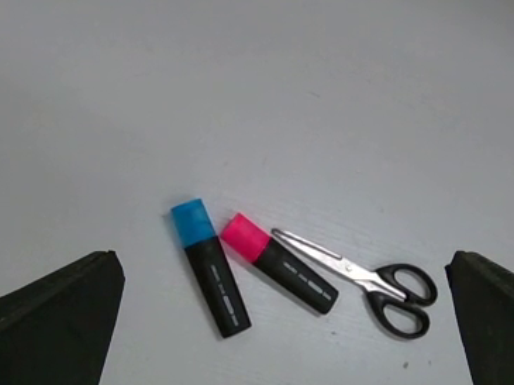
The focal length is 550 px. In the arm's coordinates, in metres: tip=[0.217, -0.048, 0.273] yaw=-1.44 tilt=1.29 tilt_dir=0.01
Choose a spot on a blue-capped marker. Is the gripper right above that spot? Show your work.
Blue-capped marker: at (197, 236)
Going straight down, the gripper lands at: (151, 358)
Gap right in the picture ≈ 0.023 m
Gap up in the picture ≈ 0.087 m
Picture right, in the arm's axes = (cos(yaw), sin(yaw)) = (cos(-1.44), sin(-1.44)) = (0.130, -0.991)
Picture up, in the arm's axes = (-sin(yaw), cos(yaw)) = (0.991, 0.130)
Move = gap right * picture right + gap up * picture up = 0.023 * (0.130, -0.991) + 0.087 * (0.991, 0.130) = (0.089, -0.011) m
New position = tip + move = (0.217, -0.048) + (0.089, -0.011) = (0.306, -0.059) m
Distance to move = sqrt(0.089^2 + (-0.011)^2) = 0.090 m
Lined up (within 0.02 m)? 0.090 >= 0.02, so no
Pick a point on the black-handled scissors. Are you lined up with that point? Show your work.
Black-handled scissors: at (385, 292)
Going straight down, the gripper lands at: (151, 358)
Gap right in the picture ≈ 0.187 m
Gap up in the picture ≈ 0.061 m
Picture right, in the arm's axes = (cos(yaw), sin(yaw)) = (cos(-1.44), sin(-1.44)) = (0.130, -0.991)
Picture up, in the arm's axes = (-sin(yaw), cos(yaw)) = (0.991, 0.130)
Move = gap right * picture right + gap up * picture up = 0.187 * (0.130, -0.991) + 0.061 * (0.991, 0.130) = (0.085, -0.177) m
New position = tip + move = (0.217, -0.048) + (0.085, -0.177) = (0.302, -0.225) m
Distance to move = sqrt(0.085^2 + (-0.177)^2) = 0.196 m
Lined up (within 0.02 m)? 0.196 >= 0.02, so no
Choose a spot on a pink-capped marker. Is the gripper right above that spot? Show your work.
Pink-capped marker: at (257, 247)
Going straight down, the gripper lands at: (151, 358)
Gap right in the picture ≈ 0.068 m
Gap up in the picture ≈ 0.083 m
Picture right, in the arm's axes = (cos(yaw), sin(yaw)) = (cos(-1.44), sin(-1.44)) = (0.130, -0.991)
Picture up, in the arm's axes = (-sin(yaw), cos(yaw)) = (0.991, 0.130)
Move = gap right * picture right + gap up * picture up = 0.068 * (0.130, -0.991) + 0.083 * (0.991, 0.130) = (0.091, -0.057) m
New position = tip + move = (0.217, -0.048) + (0.091, -0.057) = (0.308, -0.105) m
Distance to move = sqrt(0.091^2 + (-0.057)^2) = 0.107 m
Lined up (within 0.02 m)? 0.107 >= 0.02, so no
